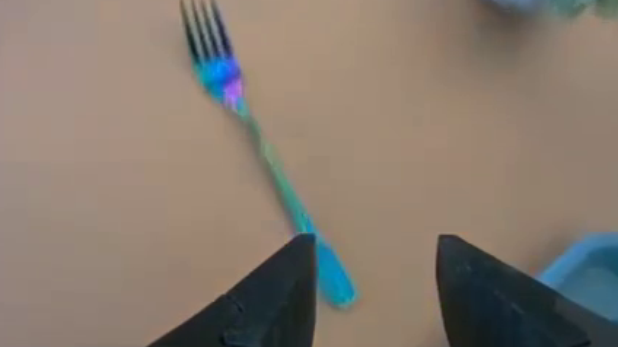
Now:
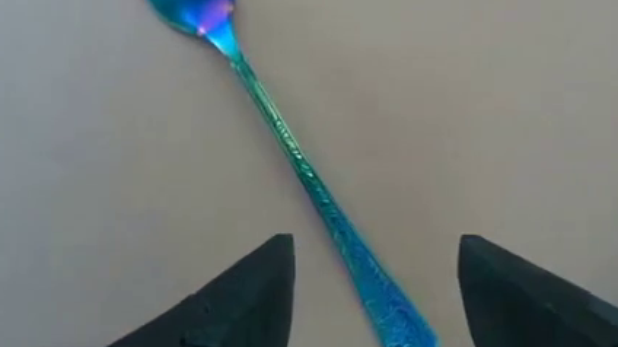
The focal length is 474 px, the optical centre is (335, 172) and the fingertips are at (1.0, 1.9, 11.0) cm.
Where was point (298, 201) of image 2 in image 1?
[272, 203]
